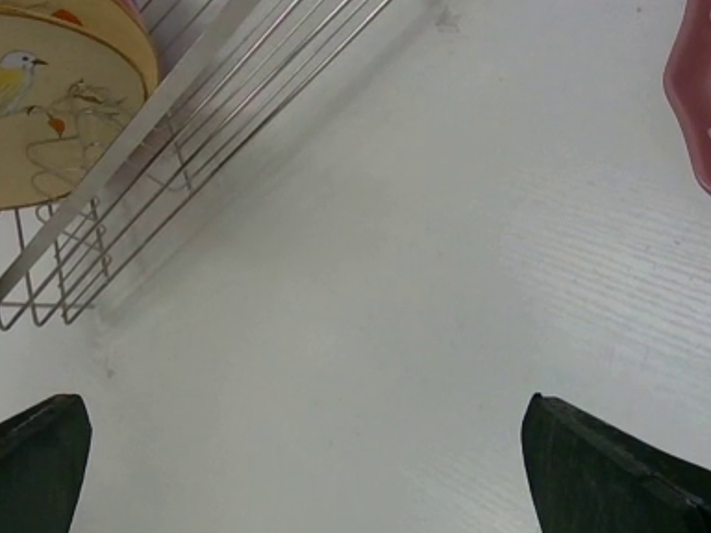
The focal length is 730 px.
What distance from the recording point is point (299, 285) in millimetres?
446

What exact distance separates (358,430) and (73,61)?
297mm

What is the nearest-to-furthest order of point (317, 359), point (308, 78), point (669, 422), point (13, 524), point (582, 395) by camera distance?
point (13, 524) < point (669, 422) < point (582, 395) < point (317, 359) < point (308, 78)

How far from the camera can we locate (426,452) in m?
0.367

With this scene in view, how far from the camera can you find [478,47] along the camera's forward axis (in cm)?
40.1

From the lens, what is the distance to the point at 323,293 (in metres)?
0.433

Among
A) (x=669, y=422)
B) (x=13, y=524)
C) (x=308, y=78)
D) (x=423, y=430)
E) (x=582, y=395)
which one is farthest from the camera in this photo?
(x=308, y=78)

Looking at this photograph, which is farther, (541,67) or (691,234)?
(541,67)

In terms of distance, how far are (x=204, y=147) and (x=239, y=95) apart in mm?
46

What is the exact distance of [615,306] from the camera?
1.067 ft

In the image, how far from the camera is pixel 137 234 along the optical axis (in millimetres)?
565

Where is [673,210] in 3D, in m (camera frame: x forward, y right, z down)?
(0.320, 0.134, -0.023)

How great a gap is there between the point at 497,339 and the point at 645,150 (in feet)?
0.352

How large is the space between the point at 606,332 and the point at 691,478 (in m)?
0.238

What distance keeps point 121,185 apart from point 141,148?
0.117 ft

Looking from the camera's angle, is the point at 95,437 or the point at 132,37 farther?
the point at 95,437

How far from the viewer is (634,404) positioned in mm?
312

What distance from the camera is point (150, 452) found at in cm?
50.4

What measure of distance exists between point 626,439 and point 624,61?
10.85 inches

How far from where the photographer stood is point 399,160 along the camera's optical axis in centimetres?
41.8

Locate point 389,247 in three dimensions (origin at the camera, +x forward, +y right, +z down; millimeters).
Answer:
(409, 18, -10)

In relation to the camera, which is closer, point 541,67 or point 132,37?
point 541,67

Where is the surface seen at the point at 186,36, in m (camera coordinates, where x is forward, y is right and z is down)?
(0.570, -0.133, -0.179)
